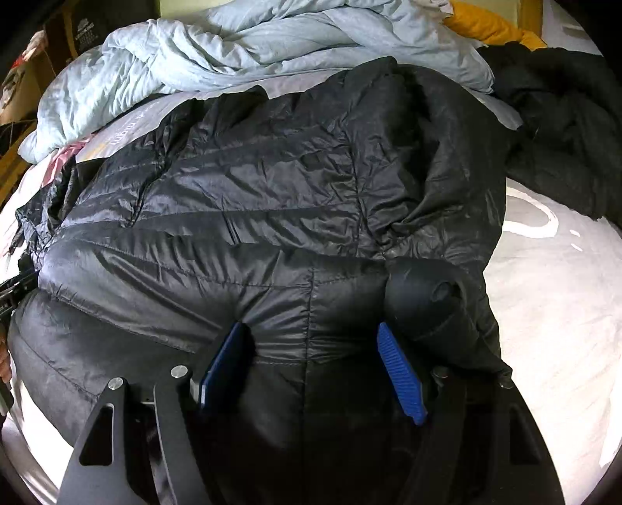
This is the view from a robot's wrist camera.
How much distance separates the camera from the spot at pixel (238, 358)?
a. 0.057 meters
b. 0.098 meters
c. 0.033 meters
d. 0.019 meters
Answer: b. 0.098 meters
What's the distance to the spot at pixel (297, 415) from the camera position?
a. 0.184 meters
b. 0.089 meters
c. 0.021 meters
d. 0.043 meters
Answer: b. 0.089 meters
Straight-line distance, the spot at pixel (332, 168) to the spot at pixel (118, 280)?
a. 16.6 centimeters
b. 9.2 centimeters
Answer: a. 16.6 centimeters
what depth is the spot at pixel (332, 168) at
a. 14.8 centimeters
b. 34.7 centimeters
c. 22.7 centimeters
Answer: a. 14.8 centimeters
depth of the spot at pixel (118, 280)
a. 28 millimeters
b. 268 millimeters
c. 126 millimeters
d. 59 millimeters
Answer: c. 126 millimeters
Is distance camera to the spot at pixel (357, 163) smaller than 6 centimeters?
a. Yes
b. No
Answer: b. No
